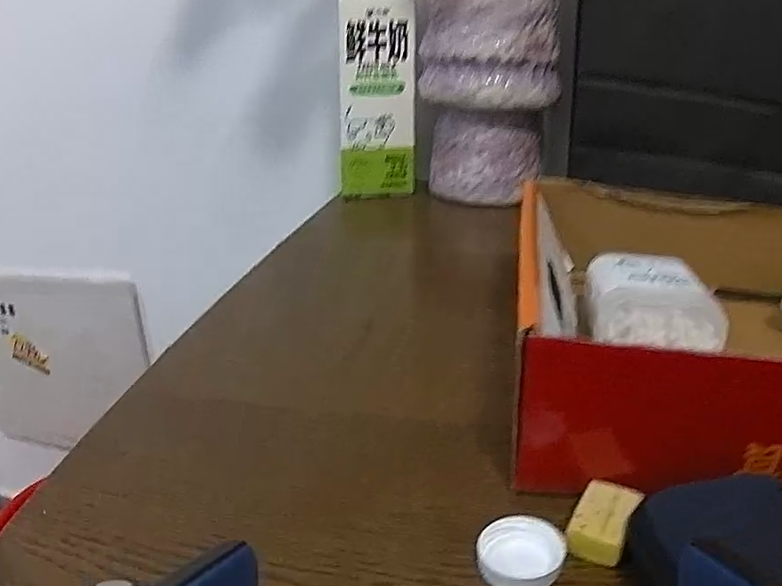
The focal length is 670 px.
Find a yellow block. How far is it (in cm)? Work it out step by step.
Pixel: (603, 512)
Edge pixels: (572, 512), (627, 533)
Apparent span = √((627 − 572)² + (533 − 512)²) = 59 px
Real span ≈ 2.1 cm
Depth = focal length × real span / apparent span = 670 × 2.1 / 59 = 23.8 cm
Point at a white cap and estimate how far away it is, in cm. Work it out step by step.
Pixel: (521, 553)
Edge pixels: (475, 555), (567, 555)
Apparent span = 567 − 475 = 92 px
Real span ≈ 3.1 cm
Depth = focal length × real span / apparent span = 670 × 3.1 / 92 = 22.6 cm
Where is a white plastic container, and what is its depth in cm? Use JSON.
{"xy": [654, 301], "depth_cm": 32.9}
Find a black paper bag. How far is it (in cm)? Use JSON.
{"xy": [716, 51], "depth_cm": 50.8}
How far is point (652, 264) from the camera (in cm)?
36.6
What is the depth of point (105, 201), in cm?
79.0
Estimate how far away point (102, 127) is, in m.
0.735
